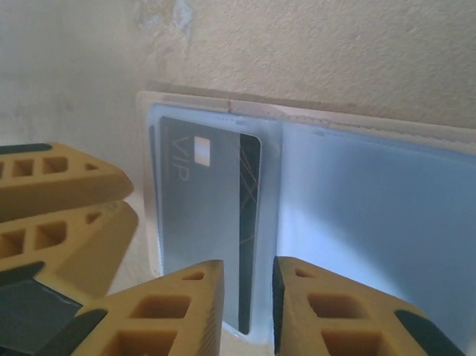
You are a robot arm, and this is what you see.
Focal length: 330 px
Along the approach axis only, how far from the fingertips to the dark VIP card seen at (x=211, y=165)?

~1.7 inches

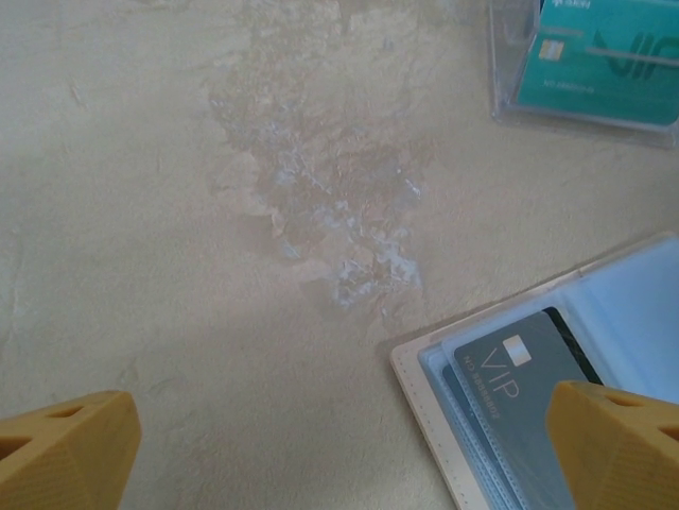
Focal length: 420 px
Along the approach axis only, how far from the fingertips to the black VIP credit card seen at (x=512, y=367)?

~2.4 inches

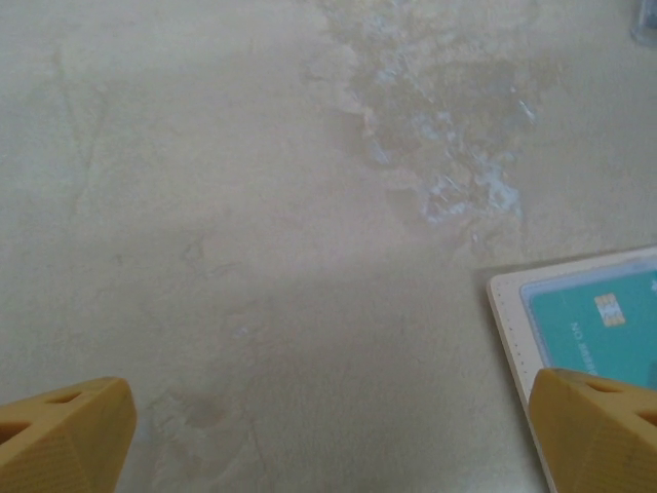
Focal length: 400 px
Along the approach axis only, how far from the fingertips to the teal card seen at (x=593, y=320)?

~1.9 inches

